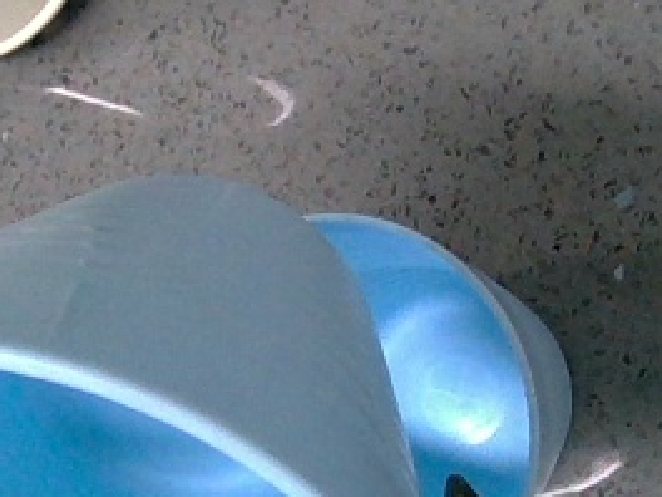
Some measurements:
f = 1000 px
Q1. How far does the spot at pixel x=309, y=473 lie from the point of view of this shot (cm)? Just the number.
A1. 7.3

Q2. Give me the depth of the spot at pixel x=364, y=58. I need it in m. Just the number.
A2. 0.275

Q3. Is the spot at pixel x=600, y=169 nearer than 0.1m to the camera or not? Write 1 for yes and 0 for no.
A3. 0

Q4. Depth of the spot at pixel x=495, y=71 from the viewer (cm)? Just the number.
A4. 25.9

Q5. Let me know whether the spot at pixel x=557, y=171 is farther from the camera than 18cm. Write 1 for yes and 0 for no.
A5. 1

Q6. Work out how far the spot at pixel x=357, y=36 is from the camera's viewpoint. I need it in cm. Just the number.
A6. 27.6

